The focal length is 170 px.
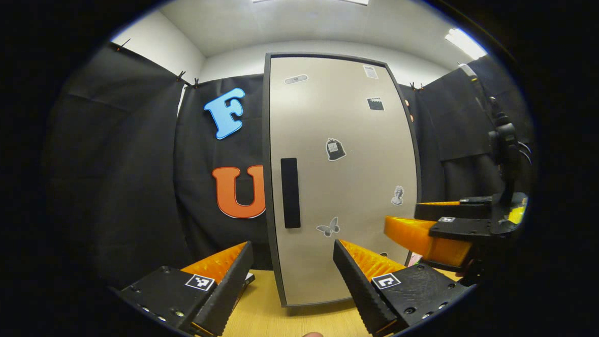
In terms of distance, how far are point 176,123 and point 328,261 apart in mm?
1022

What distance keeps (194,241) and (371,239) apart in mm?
902

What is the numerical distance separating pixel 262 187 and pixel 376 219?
23.85 inches

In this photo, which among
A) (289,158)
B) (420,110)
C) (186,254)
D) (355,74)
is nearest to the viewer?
(289,158)

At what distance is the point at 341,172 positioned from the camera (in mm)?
321

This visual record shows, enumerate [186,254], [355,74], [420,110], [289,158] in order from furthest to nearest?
[420,110], [186,254], [355,74], [289,158]

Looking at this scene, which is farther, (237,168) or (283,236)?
(237,168)

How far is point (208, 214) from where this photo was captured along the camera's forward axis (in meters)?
0.733

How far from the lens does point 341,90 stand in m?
0.346

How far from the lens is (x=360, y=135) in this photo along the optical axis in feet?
1.099

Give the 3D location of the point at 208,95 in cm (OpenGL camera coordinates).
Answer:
(-58.2, 53.5, -82.7)

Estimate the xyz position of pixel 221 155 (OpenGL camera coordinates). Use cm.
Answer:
(-41.7, 8.3, -80.1)

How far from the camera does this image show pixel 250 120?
85.3 centimetres

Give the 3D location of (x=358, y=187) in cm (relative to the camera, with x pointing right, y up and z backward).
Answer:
(12.3, -4.4, -32.1)

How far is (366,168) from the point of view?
0.327 metres

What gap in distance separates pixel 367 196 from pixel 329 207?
0.086 metres

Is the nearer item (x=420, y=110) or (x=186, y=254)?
(x=186, y=254)

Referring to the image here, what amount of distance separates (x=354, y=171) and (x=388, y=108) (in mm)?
223

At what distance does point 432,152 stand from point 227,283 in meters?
1.365

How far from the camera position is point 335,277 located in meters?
0.297

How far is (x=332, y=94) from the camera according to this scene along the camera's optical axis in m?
0.342

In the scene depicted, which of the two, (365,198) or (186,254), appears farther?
(186,254)

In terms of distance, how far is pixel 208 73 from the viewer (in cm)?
102.2
